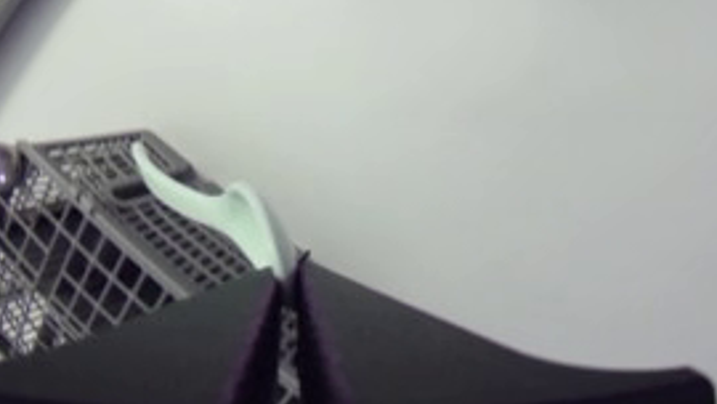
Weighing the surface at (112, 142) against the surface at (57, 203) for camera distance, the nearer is the surface at (57, 203).
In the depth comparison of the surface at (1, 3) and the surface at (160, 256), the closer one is the surface at (160, 256).
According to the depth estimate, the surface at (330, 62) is thirty-five centimetres from the camera.
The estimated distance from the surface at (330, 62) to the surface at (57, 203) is eighteen centimetres.
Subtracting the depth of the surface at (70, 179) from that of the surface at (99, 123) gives thirteen centimetres.
